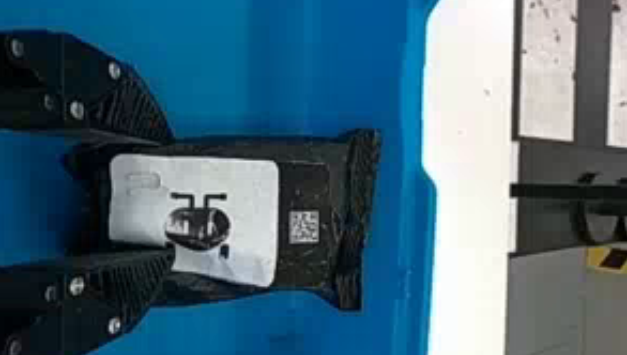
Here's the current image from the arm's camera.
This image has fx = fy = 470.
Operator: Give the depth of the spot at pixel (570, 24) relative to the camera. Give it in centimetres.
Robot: Roughly 188.8cm
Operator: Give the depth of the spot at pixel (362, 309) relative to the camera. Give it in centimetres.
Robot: Roughly 22.6cm
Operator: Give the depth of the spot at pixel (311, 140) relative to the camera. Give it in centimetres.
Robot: Roughly 21.2cm
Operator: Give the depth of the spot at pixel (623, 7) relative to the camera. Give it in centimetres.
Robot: Roughly 216.4cm
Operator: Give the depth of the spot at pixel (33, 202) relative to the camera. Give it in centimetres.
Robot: Roughly 19.3cm
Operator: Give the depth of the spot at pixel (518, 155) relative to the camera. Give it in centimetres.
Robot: Roughly 169.9cm
